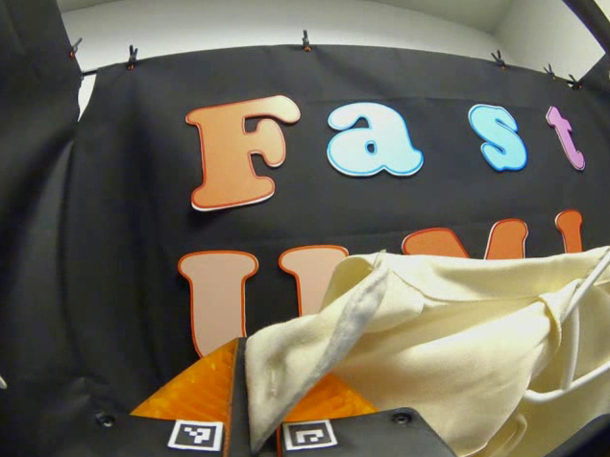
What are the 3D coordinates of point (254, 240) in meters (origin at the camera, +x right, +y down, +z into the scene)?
(-0.106, 0.030, 0.642)

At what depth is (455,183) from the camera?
2.176 feet

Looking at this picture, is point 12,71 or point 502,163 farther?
point 502,163

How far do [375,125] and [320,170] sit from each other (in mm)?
189

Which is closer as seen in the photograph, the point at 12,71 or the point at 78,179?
the point at 12,71

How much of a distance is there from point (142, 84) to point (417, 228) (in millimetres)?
893

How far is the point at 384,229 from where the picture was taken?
2.122 ft

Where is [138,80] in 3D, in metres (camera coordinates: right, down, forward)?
(-0.509, -0.522, 0.750)

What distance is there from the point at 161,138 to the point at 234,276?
44.4cm

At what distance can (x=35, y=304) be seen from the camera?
42.6 cm

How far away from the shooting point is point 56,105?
0.57 m

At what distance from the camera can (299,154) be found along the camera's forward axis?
696mm

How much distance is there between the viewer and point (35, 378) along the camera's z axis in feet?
1.11

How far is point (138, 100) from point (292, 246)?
657 mm

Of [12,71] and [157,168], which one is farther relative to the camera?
[157,168]

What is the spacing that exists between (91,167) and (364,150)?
27.50 inches

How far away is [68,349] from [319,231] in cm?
61.8

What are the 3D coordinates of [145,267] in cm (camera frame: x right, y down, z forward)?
(-35.5, 10.9, 62.5)

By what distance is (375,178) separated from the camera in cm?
67.2

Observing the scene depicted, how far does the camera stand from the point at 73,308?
510 millimetres

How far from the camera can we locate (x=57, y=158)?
601 millimetres
